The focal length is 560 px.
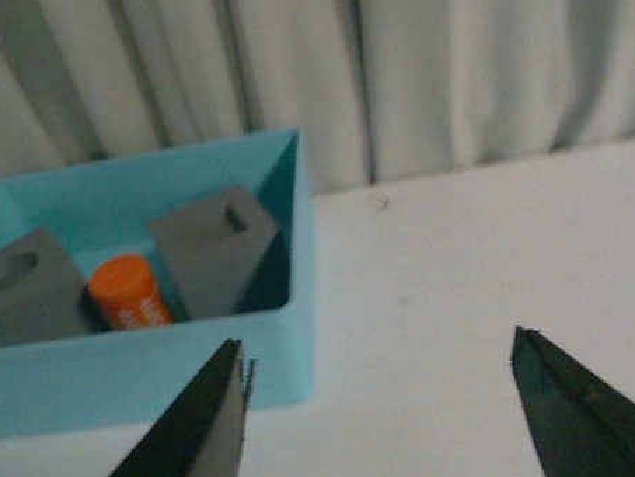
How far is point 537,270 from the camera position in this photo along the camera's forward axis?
472 millimetres

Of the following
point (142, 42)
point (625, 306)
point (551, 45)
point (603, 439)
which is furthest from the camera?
point (551, 45)

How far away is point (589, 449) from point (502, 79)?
0.527 m

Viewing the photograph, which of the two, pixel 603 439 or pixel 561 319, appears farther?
pixel 561 319

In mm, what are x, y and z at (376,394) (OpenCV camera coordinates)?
(42, 112, 404)

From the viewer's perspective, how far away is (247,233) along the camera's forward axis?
0.436 metres

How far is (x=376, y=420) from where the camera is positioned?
0.388 m

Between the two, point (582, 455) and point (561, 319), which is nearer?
point (582, 455)

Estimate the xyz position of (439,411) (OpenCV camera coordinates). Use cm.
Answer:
(8.3, 11.8, 38.4)

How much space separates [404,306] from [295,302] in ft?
0.485

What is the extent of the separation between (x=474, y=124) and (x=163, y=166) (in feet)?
1.046

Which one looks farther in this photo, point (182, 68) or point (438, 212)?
point (438, 212)

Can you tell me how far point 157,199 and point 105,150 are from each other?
0.070 meters

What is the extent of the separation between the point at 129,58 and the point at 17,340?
10.34 inches

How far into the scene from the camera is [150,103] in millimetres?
535

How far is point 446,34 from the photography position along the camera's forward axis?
497mm

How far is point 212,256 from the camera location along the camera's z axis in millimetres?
424

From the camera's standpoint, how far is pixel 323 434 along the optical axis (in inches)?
15.27

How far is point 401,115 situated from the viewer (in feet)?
1.816

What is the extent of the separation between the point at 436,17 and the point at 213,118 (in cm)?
22.4

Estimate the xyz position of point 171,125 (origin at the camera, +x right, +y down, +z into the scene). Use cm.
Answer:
(-14.2, -11.0, 53.9)

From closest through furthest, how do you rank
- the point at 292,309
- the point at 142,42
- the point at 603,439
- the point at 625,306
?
1. the point at 603,439
2. the point at 292,309
3. the point at 625,306
4. the point at 142,42

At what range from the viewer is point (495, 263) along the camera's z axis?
1.600ft
